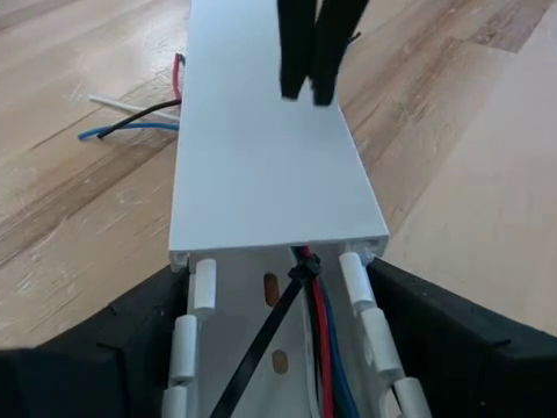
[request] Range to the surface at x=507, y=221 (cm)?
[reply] Around 15 cm.
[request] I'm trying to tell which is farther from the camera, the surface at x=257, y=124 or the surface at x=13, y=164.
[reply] I'd go with the surface at x=13, y=164.
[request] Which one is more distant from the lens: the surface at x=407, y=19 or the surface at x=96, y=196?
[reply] Looks like the surface at x=407, y=19.
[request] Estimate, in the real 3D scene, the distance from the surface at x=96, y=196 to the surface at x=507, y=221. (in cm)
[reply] roughly 16 cm
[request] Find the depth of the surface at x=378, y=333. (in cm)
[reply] 8 cm from the camera.
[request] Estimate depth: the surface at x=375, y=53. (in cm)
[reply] 23 cm, roughly.
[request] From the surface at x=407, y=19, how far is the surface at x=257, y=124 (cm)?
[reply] My estimate is 19 cm.
